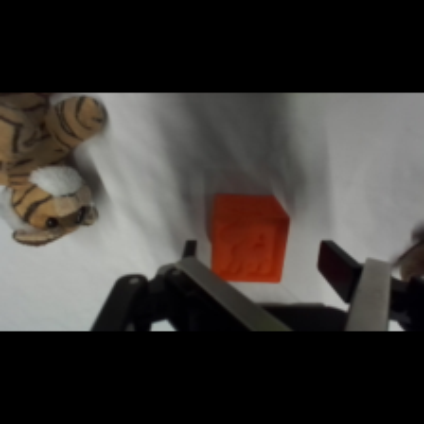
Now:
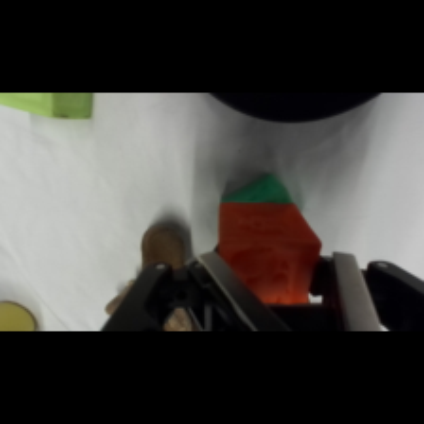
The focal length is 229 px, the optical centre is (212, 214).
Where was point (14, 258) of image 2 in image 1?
hidden
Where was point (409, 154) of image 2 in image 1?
out of view
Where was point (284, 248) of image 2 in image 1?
moved
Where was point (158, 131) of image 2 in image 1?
out of view
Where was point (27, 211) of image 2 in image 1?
hidden
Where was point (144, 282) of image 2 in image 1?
on the gripper
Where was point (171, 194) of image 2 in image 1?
out of view
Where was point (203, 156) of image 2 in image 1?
out of view
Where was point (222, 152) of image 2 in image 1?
out of view
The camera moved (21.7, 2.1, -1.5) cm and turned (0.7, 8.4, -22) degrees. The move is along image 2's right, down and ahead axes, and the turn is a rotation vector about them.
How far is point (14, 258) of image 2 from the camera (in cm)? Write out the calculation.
Match in image 1: hidden, so can't triangulate
Estimated depth ≈ 25.0 cm
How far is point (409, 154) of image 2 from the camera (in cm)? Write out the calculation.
Match in image 1: out of view, so can't triangulate
Estimated depth ≈ 20.1 cm
